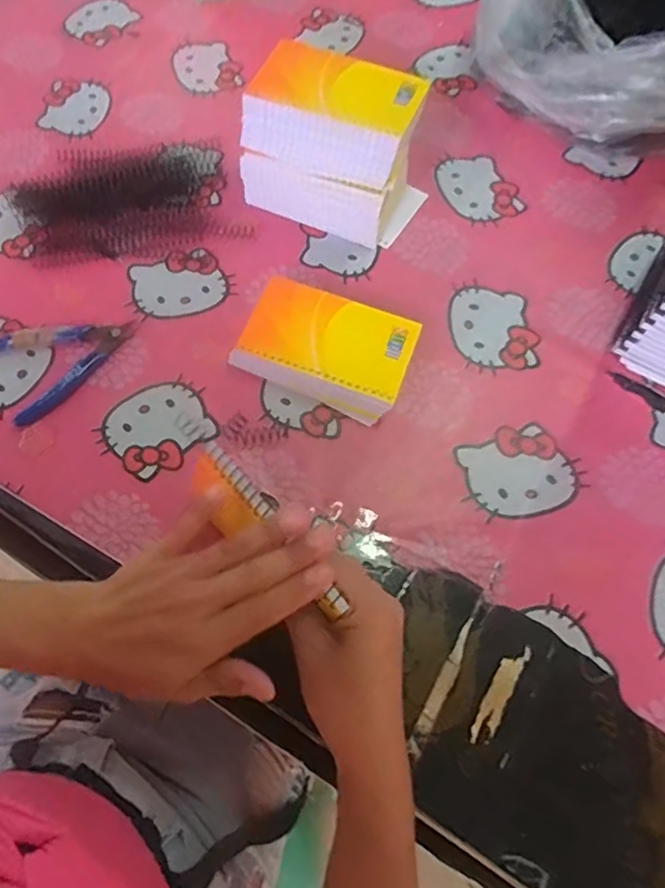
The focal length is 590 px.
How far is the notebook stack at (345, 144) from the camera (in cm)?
50.8
